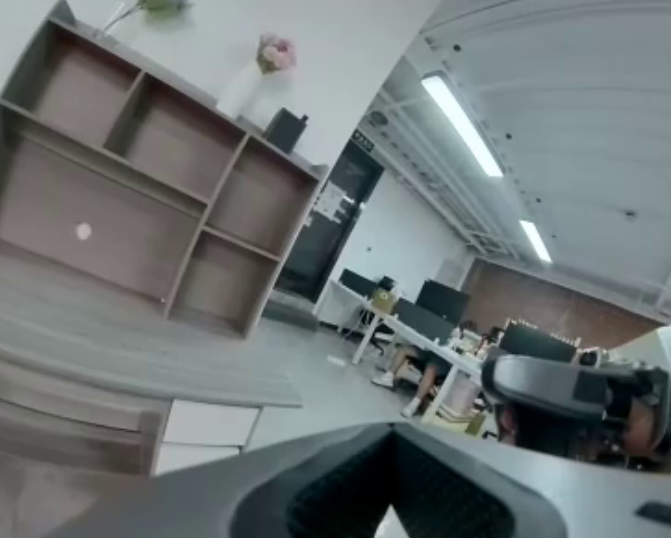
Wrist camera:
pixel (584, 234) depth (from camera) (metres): 2.83
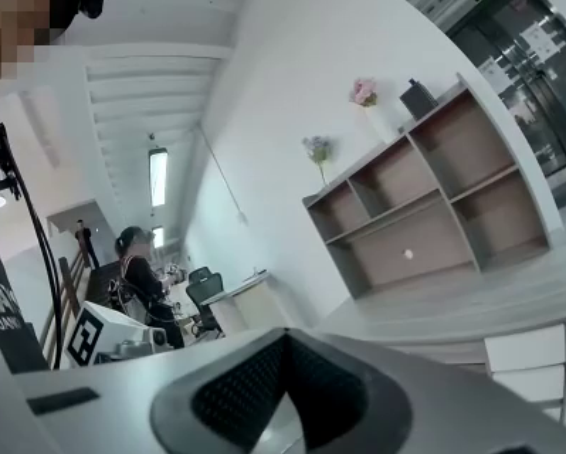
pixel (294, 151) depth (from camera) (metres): 1.26
